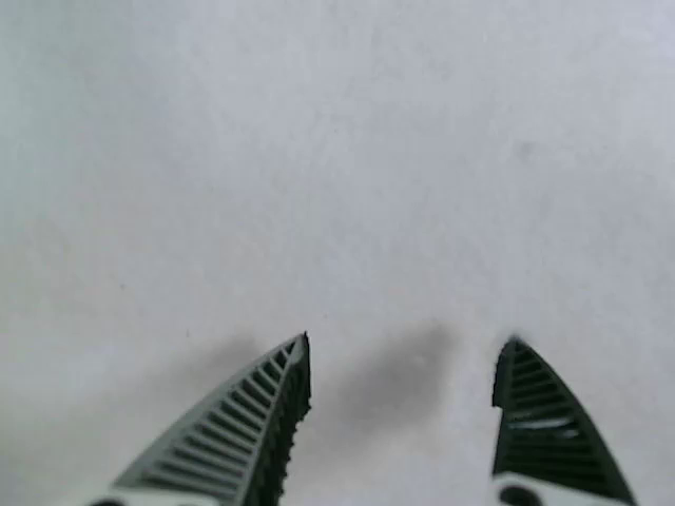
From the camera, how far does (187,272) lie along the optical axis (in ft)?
0.453

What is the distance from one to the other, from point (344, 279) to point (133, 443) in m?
0.076

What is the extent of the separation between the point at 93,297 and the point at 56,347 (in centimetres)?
1.7

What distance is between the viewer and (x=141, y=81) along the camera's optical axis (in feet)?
0.459

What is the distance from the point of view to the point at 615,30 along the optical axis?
148mm

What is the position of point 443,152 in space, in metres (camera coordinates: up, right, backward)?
(0.031, 0.032, -0.144)

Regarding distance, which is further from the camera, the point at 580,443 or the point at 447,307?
the point at 447,307

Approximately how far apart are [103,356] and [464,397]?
0.344 ft

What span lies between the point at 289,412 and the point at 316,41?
10.6 cm

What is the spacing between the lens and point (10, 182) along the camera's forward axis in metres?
0.137

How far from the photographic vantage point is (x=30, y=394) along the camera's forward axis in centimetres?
13.5

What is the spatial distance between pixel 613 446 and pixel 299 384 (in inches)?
3.93

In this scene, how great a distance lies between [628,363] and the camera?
144mm

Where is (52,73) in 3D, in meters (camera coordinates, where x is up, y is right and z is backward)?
(0.053, -0.083, -0.139)

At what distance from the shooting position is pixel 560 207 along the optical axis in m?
0.145

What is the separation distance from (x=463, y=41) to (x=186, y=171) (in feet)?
0.302

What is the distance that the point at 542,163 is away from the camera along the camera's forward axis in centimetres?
14.5

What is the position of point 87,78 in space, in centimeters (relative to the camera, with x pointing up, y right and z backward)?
(5.1, -7.3, -13.9)

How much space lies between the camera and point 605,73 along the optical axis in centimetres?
14.8

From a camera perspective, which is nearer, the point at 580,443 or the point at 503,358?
the point at 580,443

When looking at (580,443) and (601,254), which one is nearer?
(580,443)
